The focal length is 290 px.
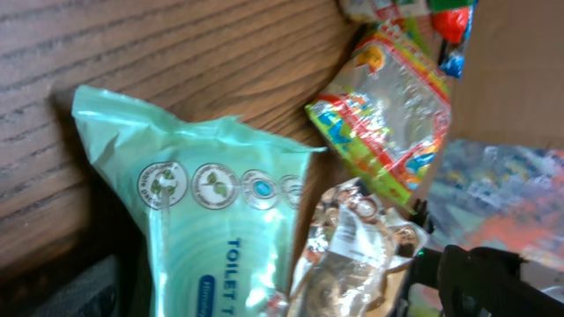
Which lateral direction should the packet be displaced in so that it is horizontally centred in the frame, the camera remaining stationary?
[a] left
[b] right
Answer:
a
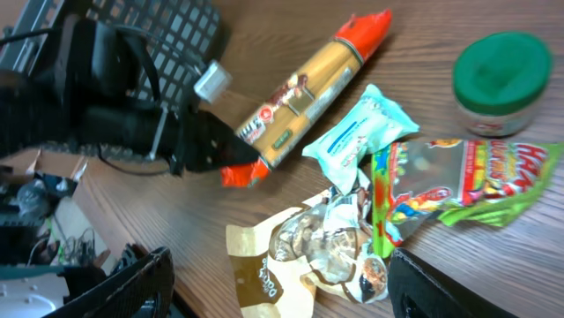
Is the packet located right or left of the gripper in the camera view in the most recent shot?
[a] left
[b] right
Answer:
b
